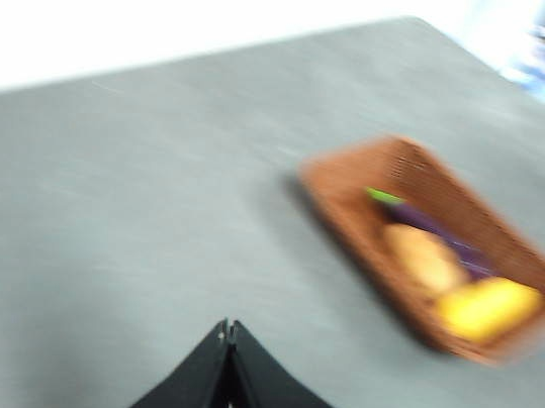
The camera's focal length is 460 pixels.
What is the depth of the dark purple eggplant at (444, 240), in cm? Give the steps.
Actual size ≈ 17.7 cm
Edges: (373, 188), (490, 275)
Size in pixels = sqrt((490 - 373)^2 + (275 - 188)^2) = 146 px
Depth = focal length * actual size / size in pixels = 460 * 17.7 / 146 = 55.8 cm
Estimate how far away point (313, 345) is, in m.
0.491
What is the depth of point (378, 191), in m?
0.620
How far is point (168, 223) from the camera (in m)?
0.573
